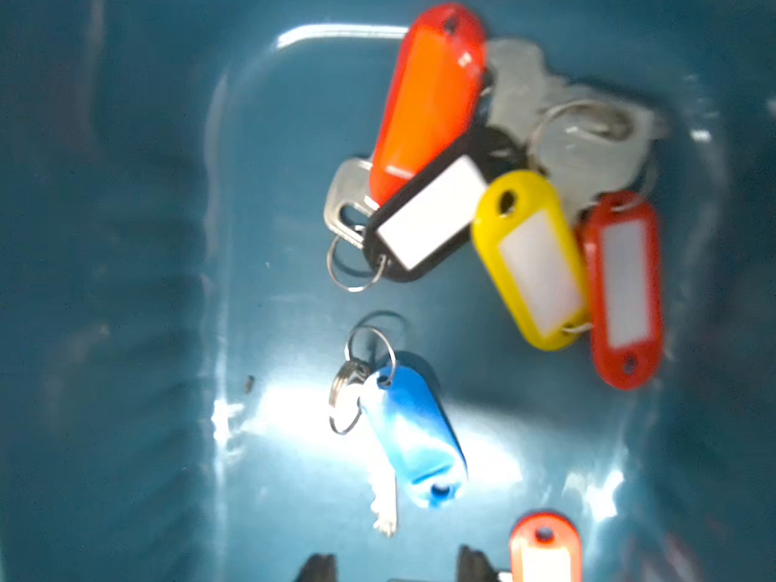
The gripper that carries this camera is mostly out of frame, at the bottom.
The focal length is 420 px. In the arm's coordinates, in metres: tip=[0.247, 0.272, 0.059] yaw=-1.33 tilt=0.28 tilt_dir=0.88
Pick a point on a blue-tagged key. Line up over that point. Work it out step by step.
Blue-tagged key: at (411, 436)
Spot straight below the gripper: (423, 475)
Offset right in the image ≈ -0.004 m
Offset up in the image ≈ 0.012 m
Image right, in the arm's axes = (cos(yaw), sin(yaw)) = (cos(-1.33), sin(-1.33)) = (0.238, -0.971)
Image up, in the arm's axes = (-sin(yaw), cos(yaw)) = (0.971, 0.238)
Move = offset right × image right + offset up × image up = -0.004 × (0.238, -0.971) + 0.012 × (0.971, 0.238) = (0.011, 0.007) m
New position = tip + move = (0.247, 0.272) + (0.011, 0.007) = (0.258, 0.279) m
Distance to move = √(0.011² + 0.007²) = 0.013 m
Lined up already (within 0.02 m)? 0.013 < 0.02, so yes
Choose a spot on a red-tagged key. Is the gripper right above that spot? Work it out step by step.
Red-tagged key: at (547, 581)
Spot straight below the gripper: (423, 475)
Offset right in the image ≈ 0.041 m
Offset up in the image ≈ -0.032 m
Image right, in the arm's axes = (cos(yaw), sin(yaw)) = (cos(-1.33), sin(-1.33)) = (0.238, -0.971)
Image up, in the arm's axes = (-sin(yaw), cos(yaw)) = (0.971, 0.238)
Move = offset right × image right + offset up × image up = 0.041 × (0.238, -0.971) + (-0.032) × (0.971, 0.238) = (-0.021, -0.047) m
New position = tip + move = (0.247, 0.272) + (-0.021, -0.047) = (0.226, 0.225) m
Distance to move = √((-0.021)² + (-0.047)²) = 0.051 m
Lined up (within 0.02 m)? 0.051 ≥ 0.02, so no
